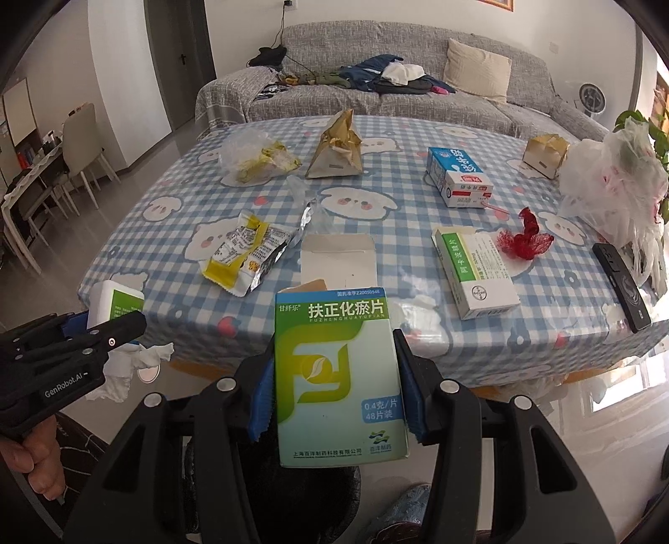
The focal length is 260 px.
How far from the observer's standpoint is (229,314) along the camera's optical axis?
229mm

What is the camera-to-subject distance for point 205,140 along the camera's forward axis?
1.844ft

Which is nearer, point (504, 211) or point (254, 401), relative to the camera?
point (254, 401)

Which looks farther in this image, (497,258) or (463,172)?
(463,172)

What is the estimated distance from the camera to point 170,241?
11.95 inches

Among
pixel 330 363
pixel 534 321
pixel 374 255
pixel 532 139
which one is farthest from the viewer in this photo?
pixel 532 139

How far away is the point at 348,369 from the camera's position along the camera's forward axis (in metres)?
0.092

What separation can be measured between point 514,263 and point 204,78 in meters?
3.968

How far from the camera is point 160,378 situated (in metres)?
0.616

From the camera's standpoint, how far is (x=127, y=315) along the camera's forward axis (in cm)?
13.1

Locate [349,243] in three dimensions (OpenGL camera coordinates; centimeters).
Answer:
(0.6, 2.0, -17.9)

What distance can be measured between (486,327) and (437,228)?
0.434ft

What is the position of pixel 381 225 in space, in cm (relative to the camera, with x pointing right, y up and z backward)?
(4.8, 5.5, -29.8)

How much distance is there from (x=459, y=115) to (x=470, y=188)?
3.053 ft

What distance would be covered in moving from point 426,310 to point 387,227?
0.378 feet

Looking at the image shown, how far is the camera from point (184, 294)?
24.5 centimetres

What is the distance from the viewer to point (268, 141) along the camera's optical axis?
36.4 centimetres

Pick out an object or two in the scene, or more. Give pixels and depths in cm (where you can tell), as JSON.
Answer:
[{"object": "green medicine box", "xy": [339, 377], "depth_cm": 9.1}, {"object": "dark bin", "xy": [293, 481]}]
